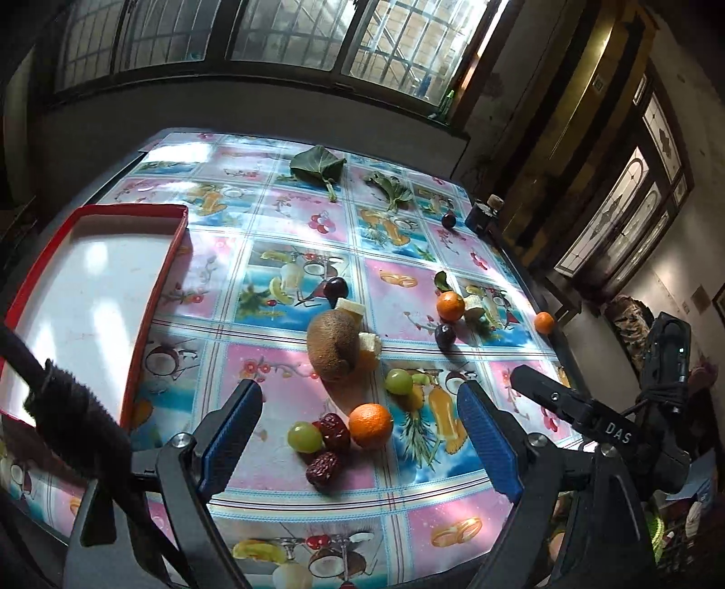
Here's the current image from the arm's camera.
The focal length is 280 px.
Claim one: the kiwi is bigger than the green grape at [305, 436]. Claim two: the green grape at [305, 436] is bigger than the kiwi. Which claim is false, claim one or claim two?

claim two

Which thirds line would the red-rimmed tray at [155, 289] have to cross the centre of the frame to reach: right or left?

right

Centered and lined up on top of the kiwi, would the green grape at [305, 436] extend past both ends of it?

no

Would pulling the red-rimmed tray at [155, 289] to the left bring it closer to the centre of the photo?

no

